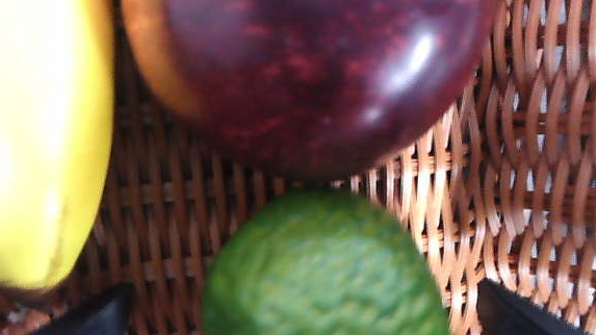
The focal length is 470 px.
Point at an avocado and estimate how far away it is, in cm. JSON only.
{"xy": [326, 333], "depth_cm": 8.9}
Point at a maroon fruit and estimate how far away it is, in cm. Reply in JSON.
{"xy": [312, 49], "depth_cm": 6.9}
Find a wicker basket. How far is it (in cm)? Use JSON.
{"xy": [511, 192], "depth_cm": 13.3}
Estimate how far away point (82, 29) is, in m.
0.088
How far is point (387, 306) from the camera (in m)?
0.091
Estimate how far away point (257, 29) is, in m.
0.069
